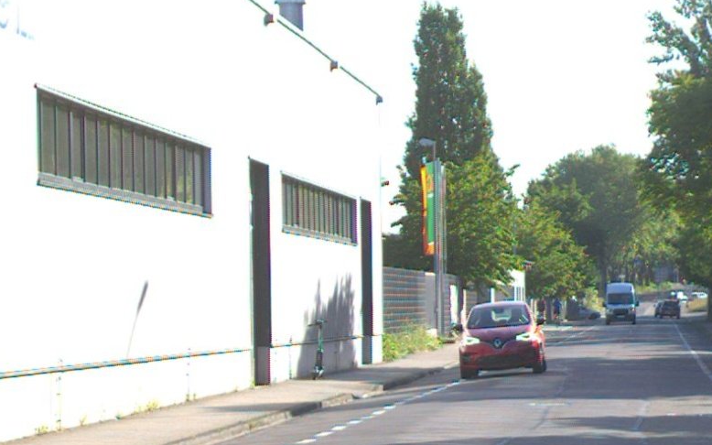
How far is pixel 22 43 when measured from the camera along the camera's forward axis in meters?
36.0

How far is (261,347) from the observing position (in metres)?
55.5

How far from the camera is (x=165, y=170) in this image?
46.5m

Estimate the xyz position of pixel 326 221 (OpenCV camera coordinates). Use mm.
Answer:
(-643, -25, 67441)

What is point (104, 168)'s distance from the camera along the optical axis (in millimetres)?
41566

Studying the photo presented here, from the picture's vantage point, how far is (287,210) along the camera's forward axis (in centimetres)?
6149

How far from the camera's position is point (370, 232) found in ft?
253

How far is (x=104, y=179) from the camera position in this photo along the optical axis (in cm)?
4156

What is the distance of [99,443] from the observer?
35.9 metres

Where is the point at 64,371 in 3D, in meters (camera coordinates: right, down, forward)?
(-3.53, 1.79, 38.19)

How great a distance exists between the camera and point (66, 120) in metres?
38.8
